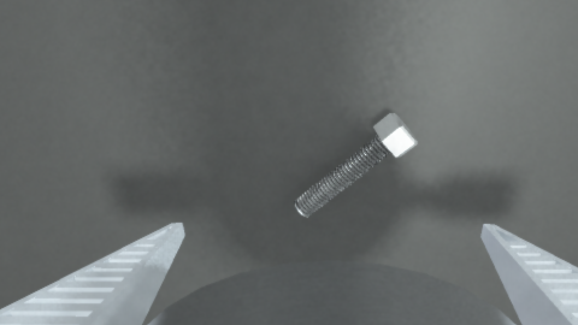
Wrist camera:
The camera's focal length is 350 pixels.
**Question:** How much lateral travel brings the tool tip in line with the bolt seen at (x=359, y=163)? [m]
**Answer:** right 0.011m

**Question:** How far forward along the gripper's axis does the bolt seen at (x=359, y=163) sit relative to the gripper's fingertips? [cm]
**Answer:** roughly 2.7cm

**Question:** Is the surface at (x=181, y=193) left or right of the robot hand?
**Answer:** left

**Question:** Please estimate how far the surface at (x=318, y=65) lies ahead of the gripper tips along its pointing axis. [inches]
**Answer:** roughly 1.5in

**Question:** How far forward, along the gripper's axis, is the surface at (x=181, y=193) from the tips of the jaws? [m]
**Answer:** roughly 0.039m

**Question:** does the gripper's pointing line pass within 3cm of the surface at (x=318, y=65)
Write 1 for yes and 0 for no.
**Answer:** 0

